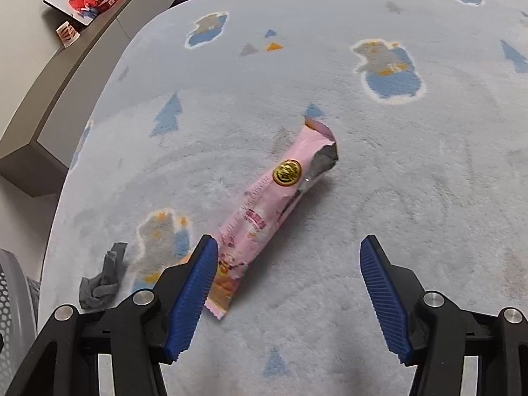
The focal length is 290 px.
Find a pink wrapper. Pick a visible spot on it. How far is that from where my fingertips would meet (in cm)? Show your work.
Where the fingertips would meet: at (291, 255), depth ≈ 12.9 cm
Pink wrapper: at (270, 200), depth ≈ 14.8 cm
Forward = object depth − fingertip depth = 14.8 − 12.9 = 1.9 cm
Right of the fingertips ≈ -1.1 cm
Down from the fingertips ≈ -2.4 cm
Distance = √(forward² + right² + down²) = √(1.9² + (-1.1)² + (-2.4)²) = 3.3 cm
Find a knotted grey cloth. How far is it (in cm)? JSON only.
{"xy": [99, 290], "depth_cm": 15.9}
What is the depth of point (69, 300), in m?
0.172
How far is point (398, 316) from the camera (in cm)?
7.1
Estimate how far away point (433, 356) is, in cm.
5.2
